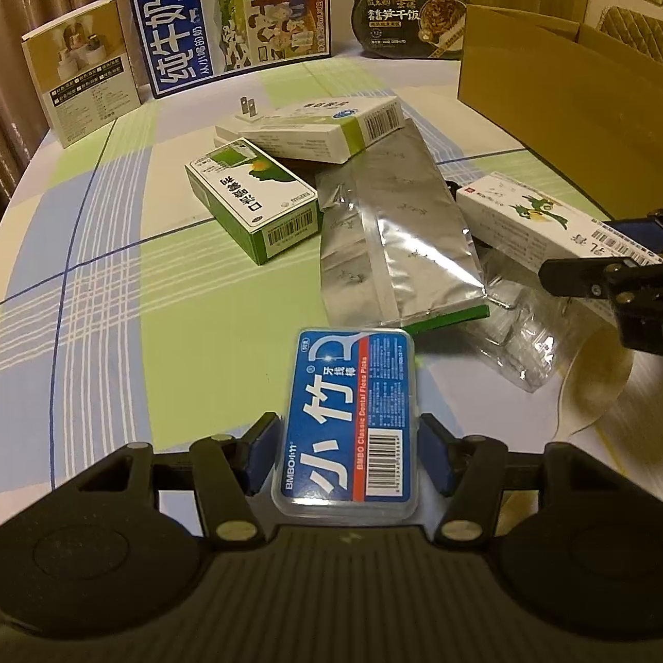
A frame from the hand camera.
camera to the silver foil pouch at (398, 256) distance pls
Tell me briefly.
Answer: Maybe 183 mm.
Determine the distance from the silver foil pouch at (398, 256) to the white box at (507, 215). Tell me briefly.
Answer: About 60 mm apart.
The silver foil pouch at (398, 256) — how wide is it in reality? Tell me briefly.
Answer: 77 mm
